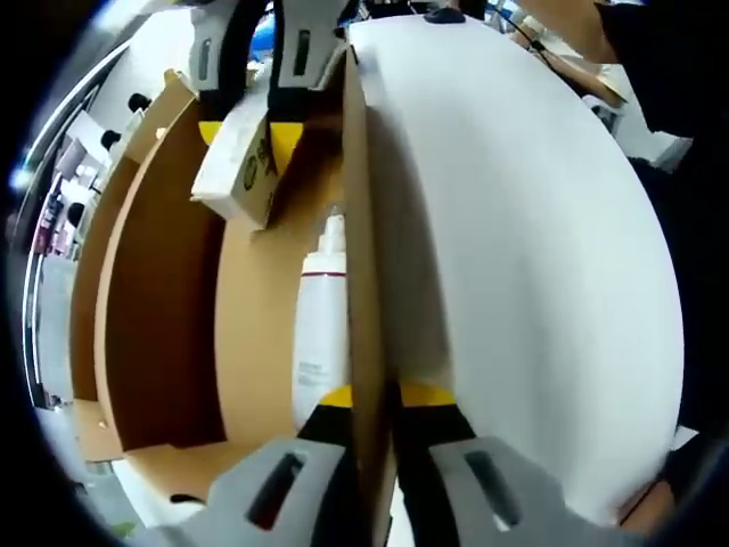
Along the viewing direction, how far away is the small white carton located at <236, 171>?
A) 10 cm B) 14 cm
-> A
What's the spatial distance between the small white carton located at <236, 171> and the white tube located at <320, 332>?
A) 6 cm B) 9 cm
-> B
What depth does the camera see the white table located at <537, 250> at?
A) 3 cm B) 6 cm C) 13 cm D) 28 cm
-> C
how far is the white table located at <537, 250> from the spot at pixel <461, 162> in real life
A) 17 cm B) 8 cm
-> B
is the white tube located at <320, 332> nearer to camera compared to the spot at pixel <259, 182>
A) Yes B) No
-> A
